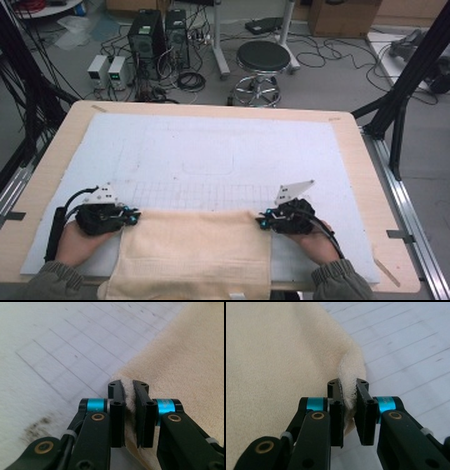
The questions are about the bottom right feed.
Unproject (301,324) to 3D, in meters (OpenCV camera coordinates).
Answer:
(-0.040, -0.067, 0.163)

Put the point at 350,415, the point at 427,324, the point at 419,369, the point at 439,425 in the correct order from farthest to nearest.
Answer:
the point at 427,324 → the point at 419,369 → the point at 439,425 → the point at 350,415

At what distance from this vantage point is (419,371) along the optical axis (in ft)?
0.437

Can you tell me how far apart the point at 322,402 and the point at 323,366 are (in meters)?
0.050

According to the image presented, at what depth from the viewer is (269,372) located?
5.11 inches

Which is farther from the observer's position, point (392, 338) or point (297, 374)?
point (392, 338)

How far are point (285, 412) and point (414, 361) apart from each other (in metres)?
0.117

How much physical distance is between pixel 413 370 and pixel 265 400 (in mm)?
125

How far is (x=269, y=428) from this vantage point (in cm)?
9.8

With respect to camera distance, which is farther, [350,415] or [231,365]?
[231,365]

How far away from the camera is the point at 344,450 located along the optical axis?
0.109 metres

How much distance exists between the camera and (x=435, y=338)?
0.484 feet

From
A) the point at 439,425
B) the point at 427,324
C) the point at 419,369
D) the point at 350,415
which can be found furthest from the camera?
the point at 427,324

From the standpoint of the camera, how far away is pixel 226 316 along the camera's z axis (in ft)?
0.585

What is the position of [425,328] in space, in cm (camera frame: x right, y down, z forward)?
(8.6, -5.6, 15.3)

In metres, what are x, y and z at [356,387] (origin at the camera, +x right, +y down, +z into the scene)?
(0.011, 0.001, 0.096)

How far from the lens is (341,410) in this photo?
0.252ft

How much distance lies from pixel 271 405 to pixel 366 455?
3.03 inches

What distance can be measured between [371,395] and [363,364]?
1.08 inches

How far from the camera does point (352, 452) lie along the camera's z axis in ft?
0.356

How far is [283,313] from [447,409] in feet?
0.618

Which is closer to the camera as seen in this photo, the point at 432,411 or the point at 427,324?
the point at 432,411

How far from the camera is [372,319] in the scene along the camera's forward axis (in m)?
0.165
